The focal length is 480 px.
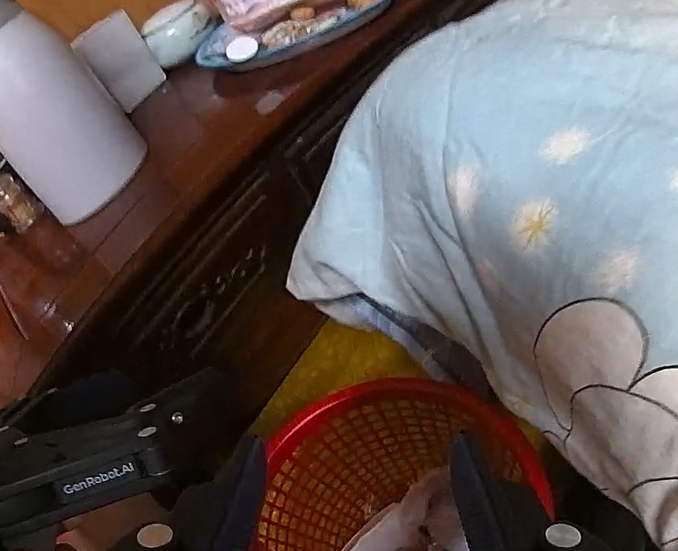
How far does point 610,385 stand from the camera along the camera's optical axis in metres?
0.129

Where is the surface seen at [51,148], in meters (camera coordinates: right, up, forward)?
(-0.308, 0.143, 0.439)

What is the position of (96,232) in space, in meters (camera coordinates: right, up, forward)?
(-0.259, 0.051, 0.468)

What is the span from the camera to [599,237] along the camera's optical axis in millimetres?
137

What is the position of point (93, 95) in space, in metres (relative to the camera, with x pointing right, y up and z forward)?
(-0.271, 0.204, 0.457)

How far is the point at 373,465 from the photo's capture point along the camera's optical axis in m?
0.378

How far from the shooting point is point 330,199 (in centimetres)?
28.8

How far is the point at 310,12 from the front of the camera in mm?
582

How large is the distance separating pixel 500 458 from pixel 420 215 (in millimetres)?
179

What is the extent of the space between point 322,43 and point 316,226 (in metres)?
0.354

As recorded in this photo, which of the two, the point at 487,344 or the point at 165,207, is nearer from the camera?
the point at 487,344

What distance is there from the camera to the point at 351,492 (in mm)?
379

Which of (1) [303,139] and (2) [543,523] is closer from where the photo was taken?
(2) [543,523]

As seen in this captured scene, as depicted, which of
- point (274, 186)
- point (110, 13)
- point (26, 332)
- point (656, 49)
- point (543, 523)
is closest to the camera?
point (543, 523)

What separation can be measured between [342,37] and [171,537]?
59.3 centimetres

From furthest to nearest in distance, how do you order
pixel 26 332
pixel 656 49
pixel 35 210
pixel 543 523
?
pixel 35 210 > pixel 26 332 > pixel 656 49 > pixel 543 523

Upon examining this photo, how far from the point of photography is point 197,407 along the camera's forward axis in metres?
0.174

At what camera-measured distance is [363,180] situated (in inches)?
10.57

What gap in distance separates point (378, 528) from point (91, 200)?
17.60 inches

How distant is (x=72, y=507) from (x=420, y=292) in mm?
195

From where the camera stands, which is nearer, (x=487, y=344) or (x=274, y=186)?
(x=487, y=344)

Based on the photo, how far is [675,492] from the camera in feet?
0.337
